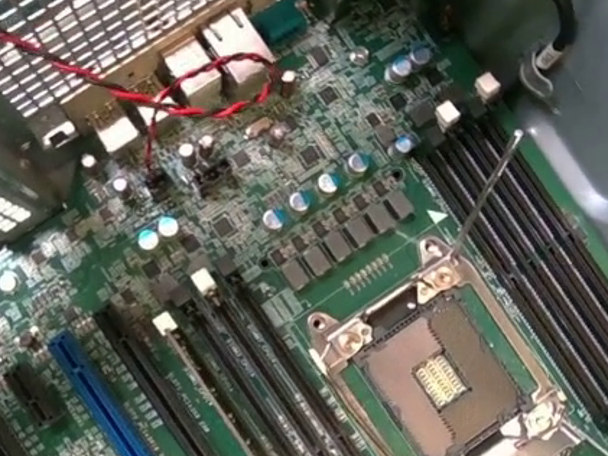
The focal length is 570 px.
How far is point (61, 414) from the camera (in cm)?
22.3
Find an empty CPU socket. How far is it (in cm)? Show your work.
Position in the image: (445, 381)
Edge pixels: (366, 433), (516, 327)
Apparent size = √((516 - 366)² + (433 - 327)²) = 184 px
Real size ≈ 7.7 cm
Distance = focal length × real size / apparent size = 570 × 7.7 / 184 = 23.9 cm
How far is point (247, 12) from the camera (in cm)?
21.5
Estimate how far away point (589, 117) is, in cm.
21.3
